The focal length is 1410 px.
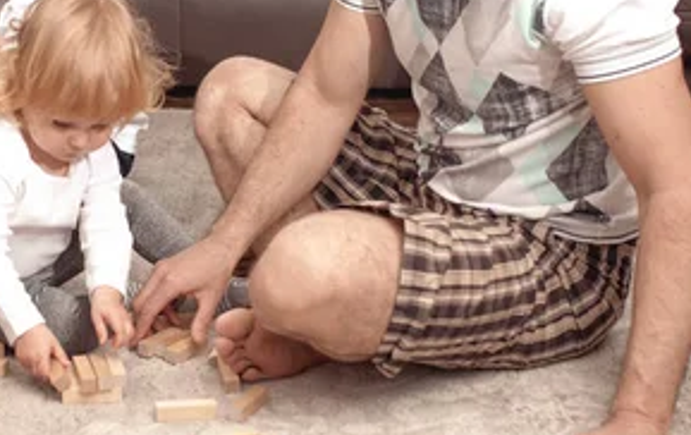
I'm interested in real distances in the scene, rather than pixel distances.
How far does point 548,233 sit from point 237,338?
47 centimetres

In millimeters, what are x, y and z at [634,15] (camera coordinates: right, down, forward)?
(350, -246, 1751)

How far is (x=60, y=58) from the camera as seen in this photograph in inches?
73.0

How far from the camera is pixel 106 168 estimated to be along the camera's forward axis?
6.94 feet

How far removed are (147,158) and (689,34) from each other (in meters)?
1.28

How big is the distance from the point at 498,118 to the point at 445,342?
12.4 inches

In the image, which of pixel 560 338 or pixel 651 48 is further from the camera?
pixel 560 338

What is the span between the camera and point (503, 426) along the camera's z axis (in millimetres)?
1971

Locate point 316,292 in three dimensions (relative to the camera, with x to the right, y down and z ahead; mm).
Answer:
(-37, 96, 1824)

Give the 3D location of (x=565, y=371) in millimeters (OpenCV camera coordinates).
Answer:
(320, 224, 2130)

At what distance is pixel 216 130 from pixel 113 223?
0.88 ft

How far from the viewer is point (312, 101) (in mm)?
2108

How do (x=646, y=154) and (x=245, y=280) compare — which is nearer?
(x=646, y=154)

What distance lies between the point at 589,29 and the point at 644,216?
24 centimetres

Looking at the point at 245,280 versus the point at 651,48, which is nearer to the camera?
the point at 651,48

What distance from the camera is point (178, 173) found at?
118 inches

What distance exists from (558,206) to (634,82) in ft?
0.93

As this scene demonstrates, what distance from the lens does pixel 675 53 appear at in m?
1.78

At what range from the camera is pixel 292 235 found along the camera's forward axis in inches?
73.1

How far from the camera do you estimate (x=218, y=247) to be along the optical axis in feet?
6.76

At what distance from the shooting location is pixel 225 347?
2.08m
